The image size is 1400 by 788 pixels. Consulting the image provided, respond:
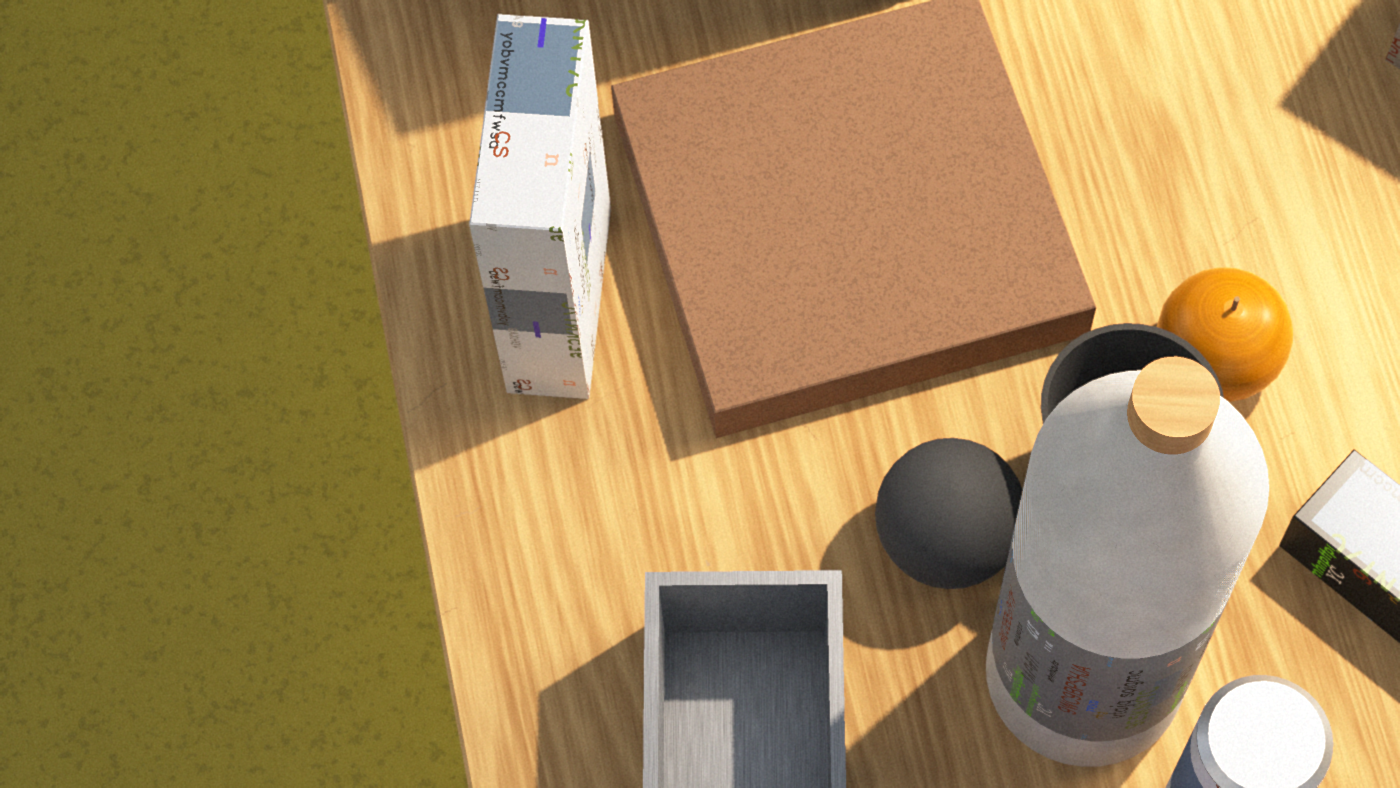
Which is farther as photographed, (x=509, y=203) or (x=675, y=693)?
(x=675, y=693)

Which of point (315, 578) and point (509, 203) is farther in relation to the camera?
point (315, 578)

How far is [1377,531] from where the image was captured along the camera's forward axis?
1.236 m

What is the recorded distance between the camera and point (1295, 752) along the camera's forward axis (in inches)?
43.33

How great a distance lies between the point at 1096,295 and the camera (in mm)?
1326

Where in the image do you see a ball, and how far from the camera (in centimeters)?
(948, 512), 121.7 centimeters

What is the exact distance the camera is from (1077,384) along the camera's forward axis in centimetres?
125.2

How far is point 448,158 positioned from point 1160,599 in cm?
47.9

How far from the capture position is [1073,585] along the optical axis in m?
1.046

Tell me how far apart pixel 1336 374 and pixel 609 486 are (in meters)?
0.340

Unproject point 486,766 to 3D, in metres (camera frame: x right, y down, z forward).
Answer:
(-0.094, 0.164, 1.245)

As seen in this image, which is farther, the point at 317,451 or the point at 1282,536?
the point at 317,451

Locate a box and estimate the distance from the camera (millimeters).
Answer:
(850, 213), 1311 millimeters

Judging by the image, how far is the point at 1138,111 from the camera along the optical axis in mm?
1364

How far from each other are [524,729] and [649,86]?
31.2cm

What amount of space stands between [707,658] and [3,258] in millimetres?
1198

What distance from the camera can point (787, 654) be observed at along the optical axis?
49.54 inches

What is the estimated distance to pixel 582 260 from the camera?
1237mm

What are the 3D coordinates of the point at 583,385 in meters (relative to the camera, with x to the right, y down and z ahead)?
(-0.053, -0.004, 1.297)
